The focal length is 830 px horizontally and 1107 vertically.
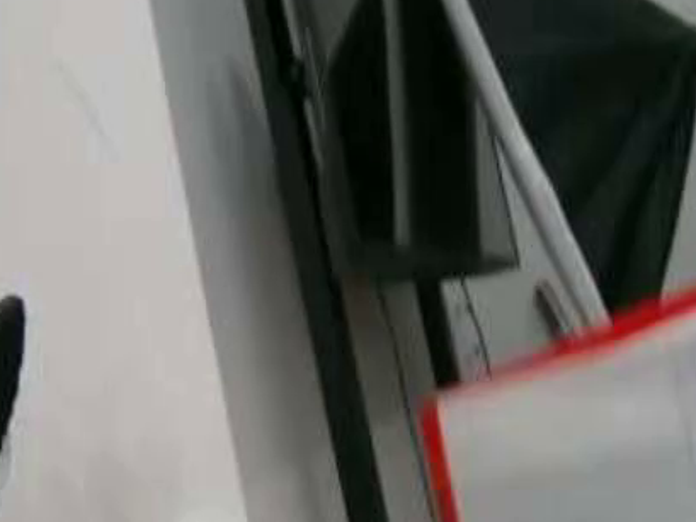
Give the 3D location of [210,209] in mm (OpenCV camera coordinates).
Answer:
(-170, -45, 1019)

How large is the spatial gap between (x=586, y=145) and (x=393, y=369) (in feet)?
1.335

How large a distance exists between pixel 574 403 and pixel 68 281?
2.939 feet

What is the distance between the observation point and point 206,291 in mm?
973

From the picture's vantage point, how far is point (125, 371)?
3.300 feet

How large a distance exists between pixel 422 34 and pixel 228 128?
1.144 feet

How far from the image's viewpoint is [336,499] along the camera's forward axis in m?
1.145

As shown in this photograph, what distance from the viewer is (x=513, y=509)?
0.265 meters

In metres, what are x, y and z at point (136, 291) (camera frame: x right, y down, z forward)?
(-0.258, 0.030, 1.000)

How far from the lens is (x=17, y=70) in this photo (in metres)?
1.067

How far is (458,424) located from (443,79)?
1.101m

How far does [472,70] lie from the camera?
4.392ft

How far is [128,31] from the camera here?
100.7 centimetres

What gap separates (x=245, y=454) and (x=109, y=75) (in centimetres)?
38.9

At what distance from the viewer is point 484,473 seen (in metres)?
0.272

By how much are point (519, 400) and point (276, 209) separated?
3.045ft

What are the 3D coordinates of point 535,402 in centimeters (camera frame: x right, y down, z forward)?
(5.7, 3.3, 25.7)

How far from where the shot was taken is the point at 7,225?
107.5 cm
